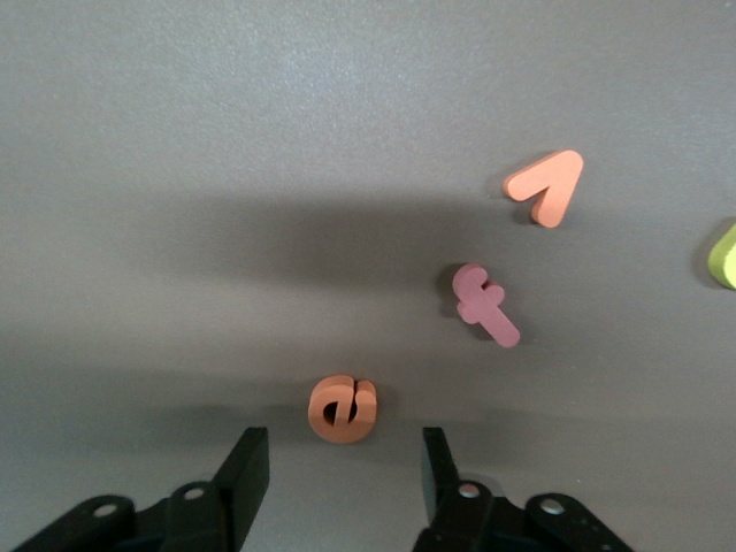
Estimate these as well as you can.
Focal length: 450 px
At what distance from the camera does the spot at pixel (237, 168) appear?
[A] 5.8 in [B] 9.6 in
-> A
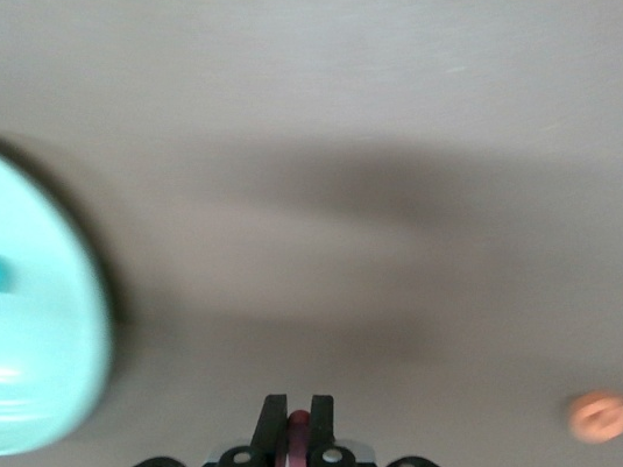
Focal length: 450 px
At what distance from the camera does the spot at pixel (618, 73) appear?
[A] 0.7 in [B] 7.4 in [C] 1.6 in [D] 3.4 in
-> B
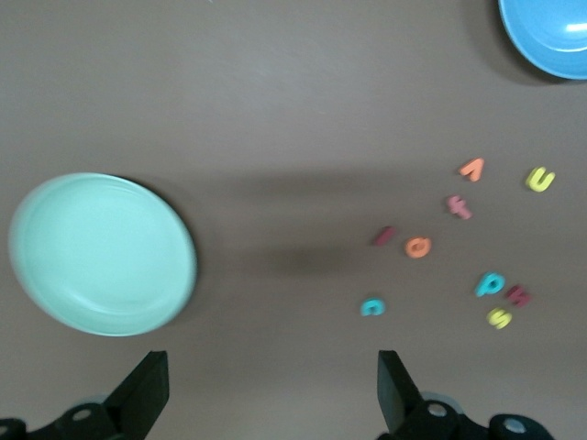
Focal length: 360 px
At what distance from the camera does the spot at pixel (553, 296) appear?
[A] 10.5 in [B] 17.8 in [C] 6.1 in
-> B
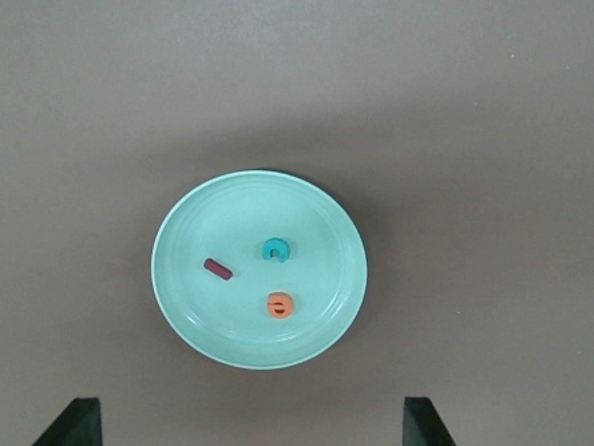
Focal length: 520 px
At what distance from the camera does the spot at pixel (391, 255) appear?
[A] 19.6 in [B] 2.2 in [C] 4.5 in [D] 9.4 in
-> A
